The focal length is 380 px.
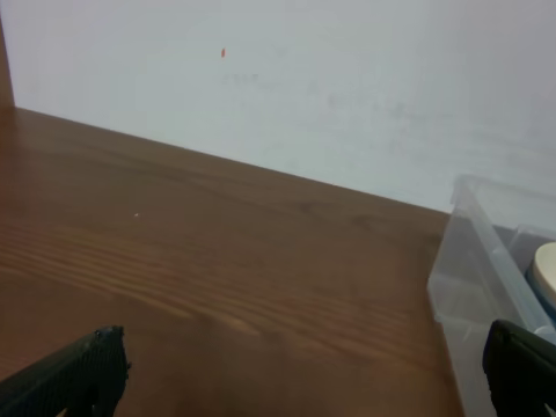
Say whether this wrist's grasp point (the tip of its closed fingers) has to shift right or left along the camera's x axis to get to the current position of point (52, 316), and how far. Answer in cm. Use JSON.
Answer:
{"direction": "left", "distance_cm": 18.8}

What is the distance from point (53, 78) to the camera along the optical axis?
0.644 meters

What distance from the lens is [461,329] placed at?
13.37 inches

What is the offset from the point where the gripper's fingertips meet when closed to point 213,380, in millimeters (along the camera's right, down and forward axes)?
(-54, 99, 198)

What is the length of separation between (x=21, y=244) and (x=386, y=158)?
1.670 ft

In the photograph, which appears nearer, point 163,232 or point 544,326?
point 544,326

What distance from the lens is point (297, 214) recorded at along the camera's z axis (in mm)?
543

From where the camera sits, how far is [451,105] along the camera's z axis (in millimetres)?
564

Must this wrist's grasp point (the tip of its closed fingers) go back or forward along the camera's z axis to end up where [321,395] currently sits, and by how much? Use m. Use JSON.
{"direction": "forward", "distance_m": 0.203}

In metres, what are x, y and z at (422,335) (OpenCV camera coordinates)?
(0.149, 0.131, 0.378)

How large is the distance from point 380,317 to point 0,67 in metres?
0.701

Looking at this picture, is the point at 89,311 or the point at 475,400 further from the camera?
the point at 89,311

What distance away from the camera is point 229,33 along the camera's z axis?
0.565 metres

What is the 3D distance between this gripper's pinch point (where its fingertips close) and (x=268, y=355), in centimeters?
24.6

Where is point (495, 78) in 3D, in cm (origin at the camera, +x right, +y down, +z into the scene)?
(32.1, -19.3, 53.7)

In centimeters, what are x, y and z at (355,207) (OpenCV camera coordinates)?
(12.4, -0.1, 59.8)

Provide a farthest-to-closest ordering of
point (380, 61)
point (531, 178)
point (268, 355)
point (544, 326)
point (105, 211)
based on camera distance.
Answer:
point (531, 178), point (380, 61), point (105, 211), point (268, 355), point (544, 326)

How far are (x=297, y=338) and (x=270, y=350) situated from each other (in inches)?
1.18

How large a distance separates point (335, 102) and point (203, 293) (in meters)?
0.370

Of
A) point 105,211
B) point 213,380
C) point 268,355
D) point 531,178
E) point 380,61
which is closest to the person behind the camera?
point 213,380

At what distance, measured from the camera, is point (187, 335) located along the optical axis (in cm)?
32.4

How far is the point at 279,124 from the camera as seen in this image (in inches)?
24.42

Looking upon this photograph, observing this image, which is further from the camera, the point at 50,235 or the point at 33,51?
the point at 33,51

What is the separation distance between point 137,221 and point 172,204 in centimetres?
5.9

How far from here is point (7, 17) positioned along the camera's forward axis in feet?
1.995

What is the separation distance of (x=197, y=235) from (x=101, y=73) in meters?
0.363

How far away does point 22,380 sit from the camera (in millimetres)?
68
